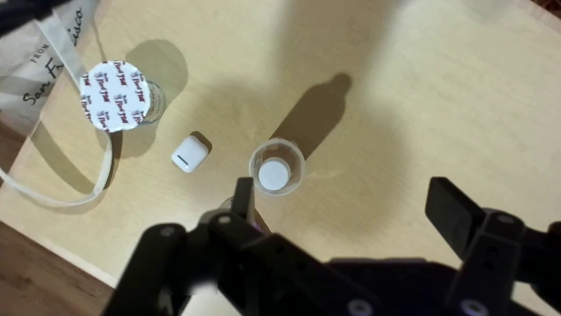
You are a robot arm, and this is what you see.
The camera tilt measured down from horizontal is 84°.
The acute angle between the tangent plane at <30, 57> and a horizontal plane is 70°.
